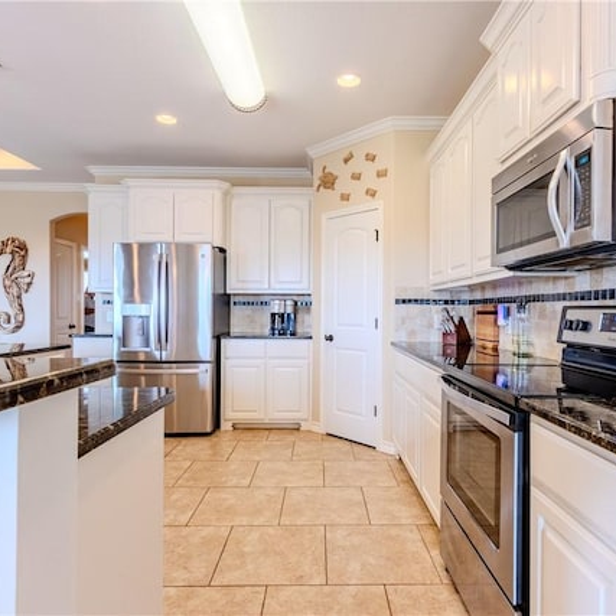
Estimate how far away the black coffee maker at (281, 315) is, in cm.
480.5
